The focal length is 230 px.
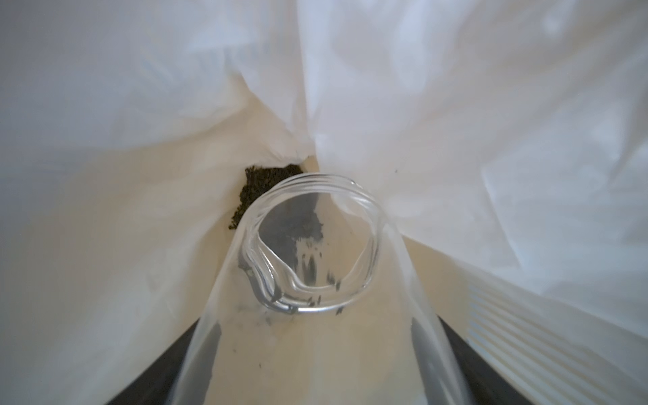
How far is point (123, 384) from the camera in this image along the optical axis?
0.446 feet

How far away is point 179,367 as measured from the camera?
0.069m

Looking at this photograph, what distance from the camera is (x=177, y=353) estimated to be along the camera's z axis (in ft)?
0.232

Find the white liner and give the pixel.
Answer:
(456, 140)

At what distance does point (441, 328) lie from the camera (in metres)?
0.082

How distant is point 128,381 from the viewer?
0.138 metres

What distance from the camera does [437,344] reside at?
87 millimetres

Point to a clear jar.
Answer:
[308, 336]
